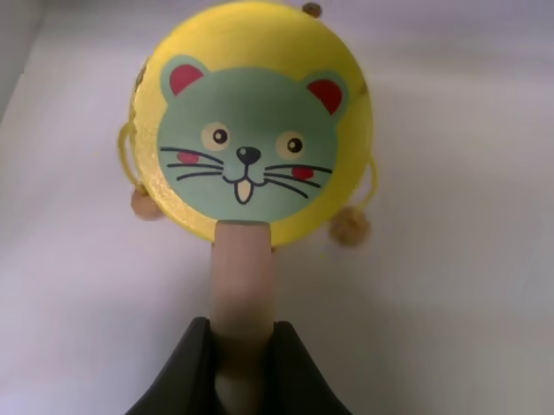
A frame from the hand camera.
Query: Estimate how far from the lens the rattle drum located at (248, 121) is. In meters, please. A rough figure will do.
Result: 0.09
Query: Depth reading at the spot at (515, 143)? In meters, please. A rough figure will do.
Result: 0.16
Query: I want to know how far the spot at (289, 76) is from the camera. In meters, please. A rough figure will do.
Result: 0.09
